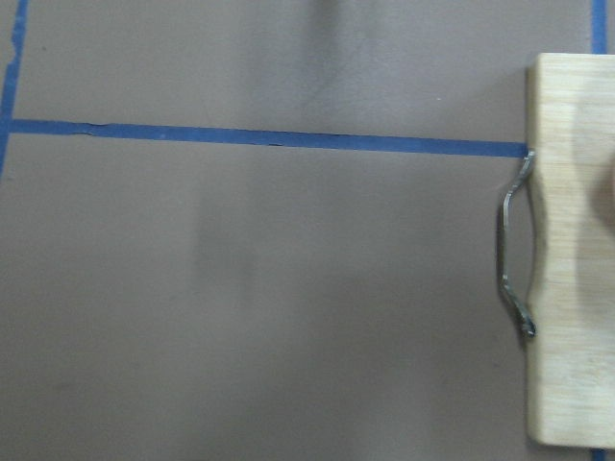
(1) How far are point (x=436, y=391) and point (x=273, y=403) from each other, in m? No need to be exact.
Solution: 0.10 m
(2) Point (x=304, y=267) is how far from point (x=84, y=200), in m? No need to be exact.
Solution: 0.16 m
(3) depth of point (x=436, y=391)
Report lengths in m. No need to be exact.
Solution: 0.27 m
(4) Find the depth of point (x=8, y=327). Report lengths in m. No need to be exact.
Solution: 0.29 m
